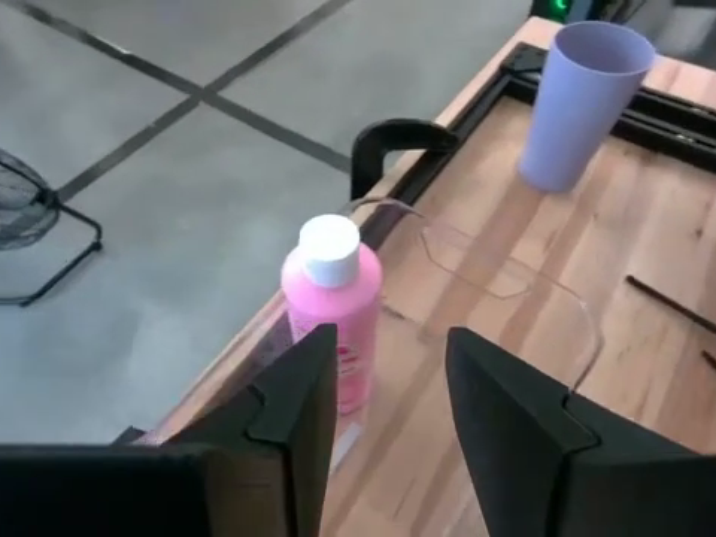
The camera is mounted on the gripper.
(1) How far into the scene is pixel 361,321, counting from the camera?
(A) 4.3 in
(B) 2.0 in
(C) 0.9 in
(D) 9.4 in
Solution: D
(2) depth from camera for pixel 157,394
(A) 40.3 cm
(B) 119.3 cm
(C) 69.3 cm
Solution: B
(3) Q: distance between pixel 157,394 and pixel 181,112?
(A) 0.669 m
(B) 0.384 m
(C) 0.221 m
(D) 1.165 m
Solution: D
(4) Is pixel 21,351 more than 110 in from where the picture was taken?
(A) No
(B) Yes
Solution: A
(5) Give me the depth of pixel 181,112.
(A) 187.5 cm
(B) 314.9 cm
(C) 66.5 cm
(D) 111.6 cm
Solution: A
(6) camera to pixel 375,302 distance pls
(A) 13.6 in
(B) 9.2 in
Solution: B
